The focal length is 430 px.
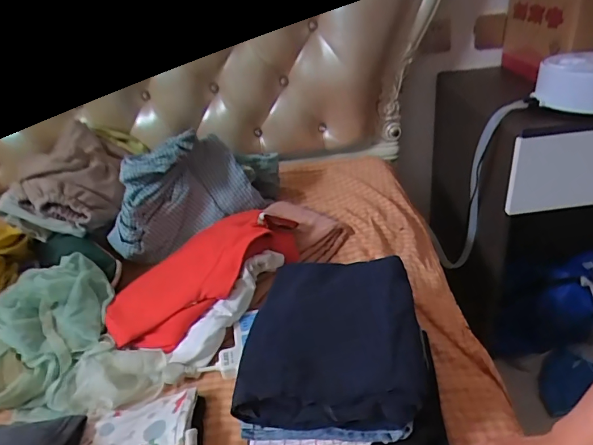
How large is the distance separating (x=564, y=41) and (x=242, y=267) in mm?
917

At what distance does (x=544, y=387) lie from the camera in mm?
1207

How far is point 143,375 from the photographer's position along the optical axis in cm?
66.5

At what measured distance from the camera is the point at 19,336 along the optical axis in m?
0.700

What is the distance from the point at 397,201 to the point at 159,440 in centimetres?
74.2

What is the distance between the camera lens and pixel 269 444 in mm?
516

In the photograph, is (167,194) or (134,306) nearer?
(134,306)

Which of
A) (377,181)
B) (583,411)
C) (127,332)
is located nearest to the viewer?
(583,411)

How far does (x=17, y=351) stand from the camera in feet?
2.249

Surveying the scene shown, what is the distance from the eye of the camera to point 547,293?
1172 millimetres

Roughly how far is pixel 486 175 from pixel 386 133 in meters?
0.354

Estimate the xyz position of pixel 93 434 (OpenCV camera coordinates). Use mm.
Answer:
(-270, 283, 592)

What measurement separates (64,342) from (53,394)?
7.6cm

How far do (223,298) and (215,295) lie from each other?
0.014 meters

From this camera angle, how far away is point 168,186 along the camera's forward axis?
0.877m

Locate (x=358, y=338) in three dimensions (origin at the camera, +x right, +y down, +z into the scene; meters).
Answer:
(0.076, 0.140, 0.508)

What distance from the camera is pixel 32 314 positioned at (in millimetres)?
732

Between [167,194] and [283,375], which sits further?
[167,194]

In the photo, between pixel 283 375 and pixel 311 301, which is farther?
pixel 311 301

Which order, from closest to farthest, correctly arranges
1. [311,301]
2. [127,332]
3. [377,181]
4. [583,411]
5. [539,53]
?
[583,411] → [311,301] → [127,332] → [377,181] → [539,53]

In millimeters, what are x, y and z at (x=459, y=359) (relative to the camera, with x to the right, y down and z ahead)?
(256, 215, 651)

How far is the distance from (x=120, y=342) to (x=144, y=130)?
59.3 cm

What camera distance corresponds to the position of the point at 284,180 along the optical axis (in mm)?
1120
